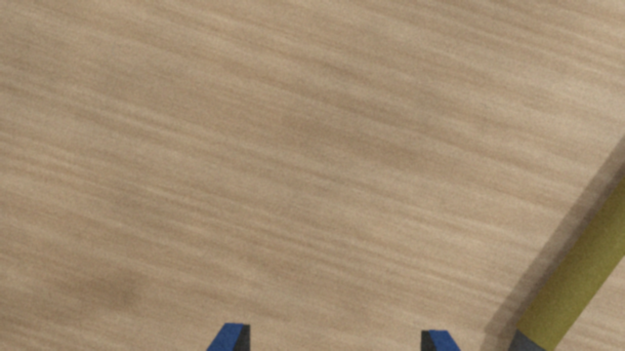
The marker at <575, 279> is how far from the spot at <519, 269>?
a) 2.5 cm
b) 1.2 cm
a)
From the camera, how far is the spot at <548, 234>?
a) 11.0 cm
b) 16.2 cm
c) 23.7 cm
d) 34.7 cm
c)
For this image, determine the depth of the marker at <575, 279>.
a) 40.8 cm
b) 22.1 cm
b)
